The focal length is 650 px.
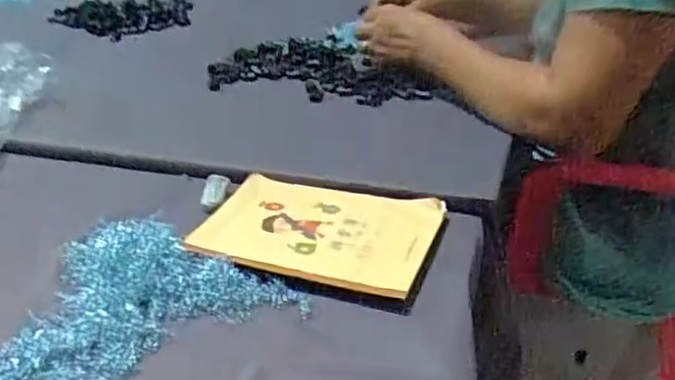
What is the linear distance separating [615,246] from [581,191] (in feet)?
0.299

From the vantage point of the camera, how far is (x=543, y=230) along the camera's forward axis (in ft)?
2.582

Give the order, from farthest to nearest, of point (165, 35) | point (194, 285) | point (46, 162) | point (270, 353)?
point (165, 35) > point (46, 162) > point (194, 285) > point (270, 353)

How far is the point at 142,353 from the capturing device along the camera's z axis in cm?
48.3

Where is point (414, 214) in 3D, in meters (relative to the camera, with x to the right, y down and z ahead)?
(0.073, 0.024, 0.617)

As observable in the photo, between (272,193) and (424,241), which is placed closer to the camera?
(424,241)

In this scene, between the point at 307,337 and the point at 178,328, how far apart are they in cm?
10.4

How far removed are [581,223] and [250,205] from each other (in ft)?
1.312

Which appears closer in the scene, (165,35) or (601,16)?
(601,16)

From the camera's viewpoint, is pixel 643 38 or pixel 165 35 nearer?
pixel 643 38

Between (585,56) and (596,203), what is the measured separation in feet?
0.601

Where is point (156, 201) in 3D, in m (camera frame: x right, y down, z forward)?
(-0.213, 0.015, 0.760)

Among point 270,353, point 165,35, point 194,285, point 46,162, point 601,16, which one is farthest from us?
point 165,35

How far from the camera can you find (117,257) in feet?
1.802

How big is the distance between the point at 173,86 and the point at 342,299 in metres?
0.926

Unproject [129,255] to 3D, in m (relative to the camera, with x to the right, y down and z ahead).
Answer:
(-0.180, 0.056, 0.553)

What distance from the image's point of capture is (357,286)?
1.750 feet

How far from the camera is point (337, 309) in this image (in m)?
0.523

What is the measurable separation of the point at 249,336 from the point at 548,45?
1.772ft

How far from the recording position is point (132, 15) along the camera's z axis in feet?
3.915

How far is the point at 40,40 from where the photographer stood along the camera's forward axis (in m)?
1.334

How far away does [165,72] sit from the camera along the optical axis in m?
1.297

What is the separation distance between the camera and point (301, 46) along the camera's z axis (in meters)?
0.997
